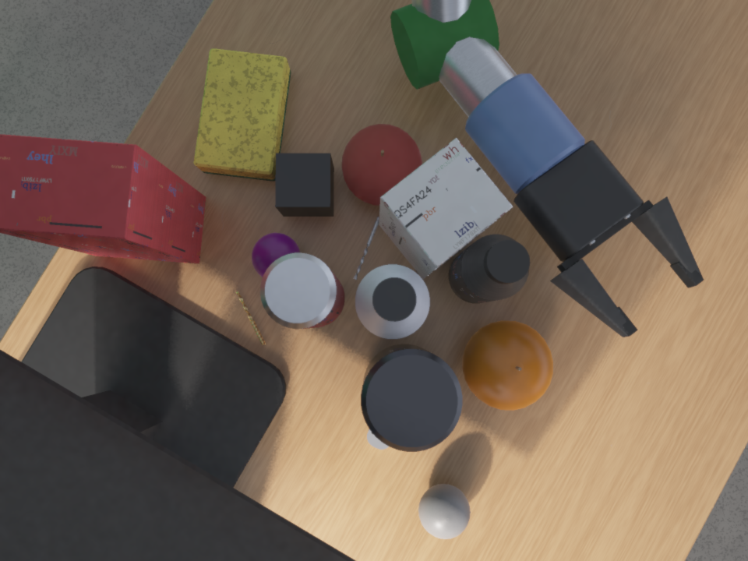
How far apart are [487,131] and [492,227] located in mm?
115

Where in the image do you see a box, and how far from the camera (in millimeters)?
[440, 208], 428 millimeters

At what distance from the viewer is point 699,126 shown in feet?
1.823

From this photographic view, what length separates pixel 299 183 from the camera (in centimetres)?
50.5

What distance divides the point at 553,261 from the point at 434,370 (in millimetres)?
187

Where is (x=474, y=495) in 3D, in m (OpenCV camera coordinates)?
(0.090, 0.191, 0.532)

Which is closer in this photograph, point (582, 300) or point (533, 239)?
point (582, 300)

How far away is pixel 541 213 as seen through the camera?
44.9 centimetres

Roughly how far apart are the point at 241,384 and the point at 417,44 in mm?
320

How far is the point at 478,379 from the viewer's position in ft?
1.583

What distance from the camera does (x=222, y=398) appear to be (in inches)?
20.79

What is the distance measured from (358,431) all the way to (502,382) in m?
0.143

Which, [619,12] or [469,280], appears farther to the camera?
[619,12]

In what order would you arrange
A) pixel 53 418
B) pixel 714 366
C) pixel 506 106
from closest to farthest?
1. pixel 53 418
2. pixel 506 106
3. pixel 714 366

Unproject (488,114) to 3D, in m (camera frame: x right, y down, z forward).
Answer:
(0.086, -0.126, 0.452)

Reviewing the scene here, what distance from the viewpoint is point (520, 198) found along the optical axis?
1.506 ft

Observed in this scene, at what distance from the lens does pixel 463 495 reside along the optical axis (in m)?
0.506

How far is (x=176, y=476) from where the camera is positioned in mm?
408
